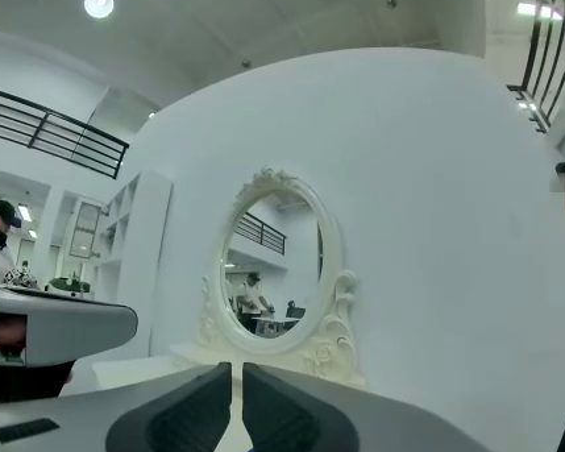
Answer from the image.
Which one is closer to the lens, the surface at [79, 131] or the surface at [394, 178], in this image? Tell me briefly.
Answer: the surface at [394, 178]
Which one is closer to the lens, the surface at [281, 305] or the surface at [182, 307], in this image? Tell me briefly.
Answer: the surface at [281, 305]
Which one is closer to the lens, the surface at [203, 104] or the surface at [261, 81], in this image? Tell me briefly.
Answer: the surface at [261, 81]
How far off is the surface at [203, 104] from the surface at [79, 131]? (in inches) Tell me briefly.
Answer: Looks like 121.6 in.
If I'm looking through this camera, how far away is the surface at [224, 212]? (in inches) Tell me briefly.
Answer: 37.4 in, roughly.
